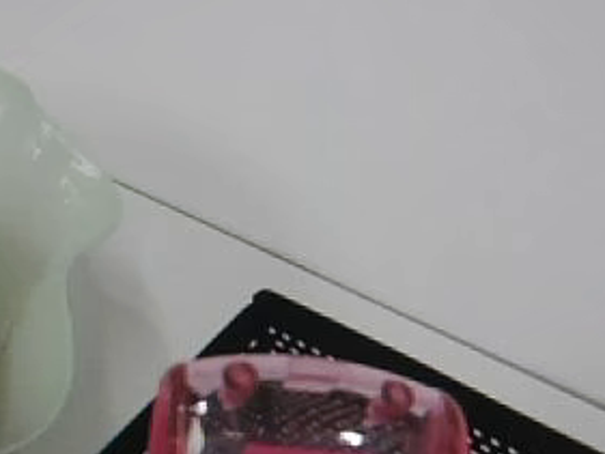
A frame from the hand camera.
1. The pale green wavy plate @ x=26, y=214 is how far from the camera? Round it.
The pale green wavy plate @ x=26, y=214 sits about 33 cm away.
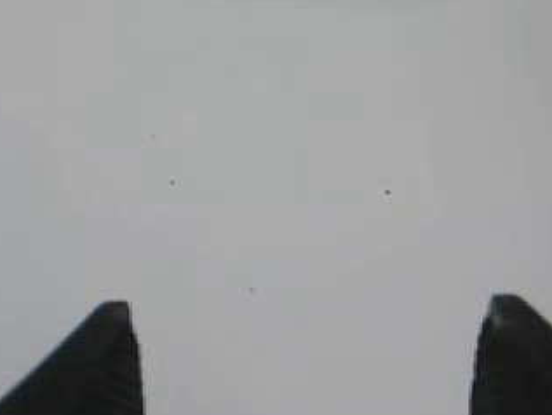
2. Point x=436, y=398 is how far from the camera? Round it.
Point x=436, y=398 sits about 35 cm away.
